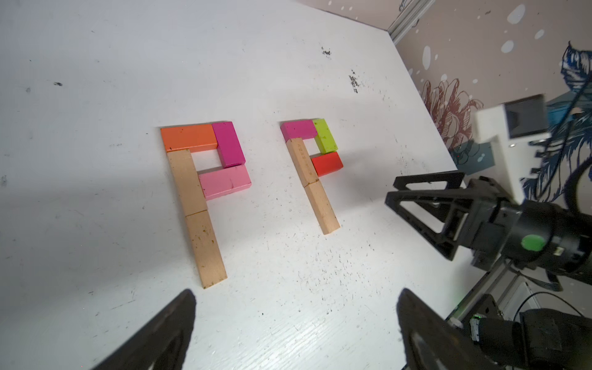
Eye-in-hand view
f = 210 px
Input: The distance from the gripper fingertips to the orange block at (194, 137) is what (centimetres)?
Output: 23.3 cm in a straight line.
Input: Is the light pink block at (229, 180) on the gripper's right or left side?
Output: Left.
Input: The light pink block at (229, 180): how far in front of the fingers, along the direction the hand points (centimetres)?
Output: Estimated 17.4 cm.
